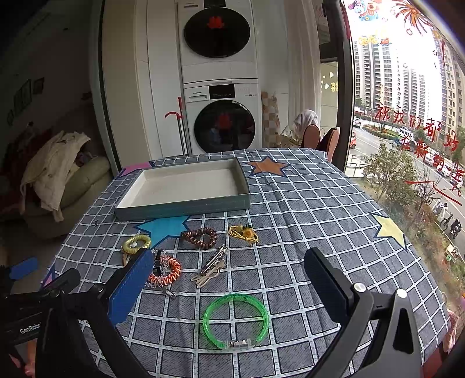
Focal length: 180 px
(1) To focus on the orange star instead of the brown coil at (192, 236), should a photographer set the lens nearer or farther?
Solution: Farther.
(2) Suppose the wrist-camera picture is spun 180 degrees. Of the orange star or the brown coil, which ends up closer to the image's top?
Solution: The brown coil.
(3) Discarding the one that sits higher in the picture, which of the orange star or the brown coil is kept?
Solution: The brown coil.
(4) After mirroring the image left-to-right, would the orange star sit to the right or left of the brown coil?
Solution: Left.
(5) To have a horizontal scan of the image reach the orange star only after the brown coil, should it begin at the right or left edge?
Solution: Left.
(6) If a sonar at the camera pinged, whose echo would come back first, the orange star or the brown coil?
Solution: The brown coil.
